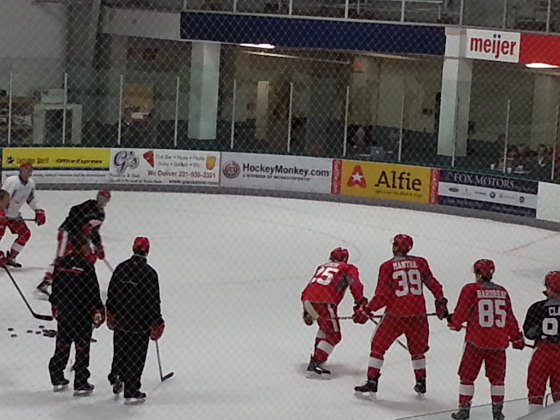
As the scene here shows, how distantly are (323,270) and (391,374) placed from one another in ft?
2.96

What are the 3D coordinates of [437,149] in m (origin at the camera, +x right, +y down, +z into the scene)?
(2.38, -0.92, 29.74)

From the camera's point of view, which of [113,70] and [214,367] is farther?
[113,70]

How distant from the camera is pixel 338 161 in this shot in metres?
29.3

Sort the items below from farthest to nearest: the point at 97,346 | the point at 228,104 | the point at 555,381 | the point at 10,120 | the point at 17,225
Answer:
the point at 228,104
the point at 10,120
the point at 17,225
the point at 97,346
the point at 555,381

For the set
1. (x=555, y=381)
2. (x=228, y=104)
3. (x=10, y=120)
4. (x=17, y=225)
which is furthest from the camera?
(x=228, y=104)

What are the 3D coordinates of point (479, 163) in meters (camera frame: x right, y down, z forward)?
(2.86, -0.66, 28.34)

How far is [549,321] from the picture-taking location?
38.7 ft

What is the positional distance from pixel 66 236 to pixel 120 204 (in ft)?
35.6

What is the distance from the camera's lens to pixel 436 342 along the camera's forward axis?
51.9ft

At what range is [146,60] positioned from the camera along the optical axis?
1292 inches

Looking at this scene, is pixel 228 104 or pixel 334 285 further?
pixel 228 104

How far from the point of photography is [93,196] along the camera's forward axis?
2747 cm

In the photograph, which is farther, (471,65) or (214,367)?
(471,65)

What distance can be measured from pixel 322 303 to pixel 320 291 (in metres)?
0.08

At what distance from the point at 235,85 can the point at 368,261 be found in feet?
30.6

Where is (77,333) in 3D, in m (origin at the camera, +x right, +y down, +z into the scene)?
(-1.29, 0.78, 12.57)

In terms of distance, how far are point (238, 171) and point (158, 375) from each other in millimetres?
16234

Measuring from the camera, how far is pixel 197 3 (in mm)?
32606

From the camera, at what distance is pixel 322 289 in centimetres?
1388

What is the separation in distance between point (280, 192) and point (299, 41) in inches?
118

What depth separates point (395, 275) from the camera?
42.6ft

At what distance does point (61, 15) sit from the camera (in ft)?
104
